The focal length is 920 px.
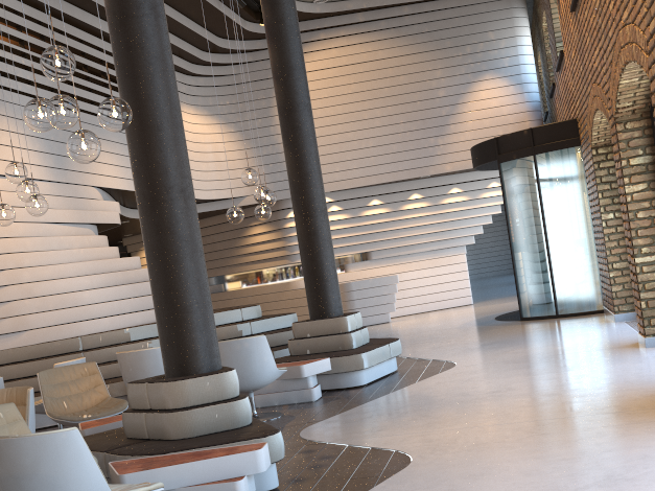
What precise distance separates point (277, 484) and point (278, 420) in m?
2.64

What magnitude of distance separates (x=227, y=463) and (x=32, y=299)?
6.42 metres

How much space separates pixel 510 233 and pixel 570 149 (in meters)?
1.50

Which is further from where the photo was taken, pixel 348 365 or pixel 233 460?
pixel 348 365

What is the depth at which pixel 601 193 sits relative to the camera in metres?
12.0

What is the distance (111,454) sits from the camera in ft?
17.6

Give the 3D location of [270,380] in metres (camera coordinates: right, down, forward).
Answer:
(-0.51, 1.20, 8.11)

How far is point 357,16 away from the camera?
59.0 ft

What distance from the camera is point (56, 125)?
4490mm

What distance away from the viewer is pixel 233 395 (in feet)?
18.5

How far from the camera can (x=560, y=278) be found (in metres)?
13.6

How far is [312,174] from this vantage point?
10103 millimetres

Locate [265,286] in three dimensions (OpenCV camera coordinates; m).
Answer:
(-1.30, 0.87, 19.36)

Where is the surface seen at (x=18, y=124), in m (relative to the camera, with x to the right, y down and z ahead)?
(-3.71, -1.45, 10.95)

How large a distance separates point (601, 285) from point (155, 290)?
9085mm

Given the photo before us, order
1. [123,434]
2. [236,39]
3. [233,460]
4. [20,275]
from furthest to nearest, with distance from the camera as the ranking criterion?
1. [236,39]
2. [20,275]
3. [123,434]
4. [233,460]

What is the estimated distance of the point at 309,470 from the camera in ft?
18.9

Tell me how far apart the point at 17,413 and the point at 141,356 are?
3.38 m

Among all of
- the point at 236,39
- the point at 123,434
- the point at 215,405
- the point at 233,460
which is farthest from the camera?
the point at 236,39

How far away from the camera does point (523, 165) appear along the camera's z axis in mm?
13837

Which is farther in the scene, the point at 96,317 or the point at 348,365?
the point at 96,317

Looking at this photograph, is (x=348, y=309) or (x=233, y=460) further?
(x=348, y=309)

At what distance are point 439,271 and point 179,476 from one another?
15373 millimetres
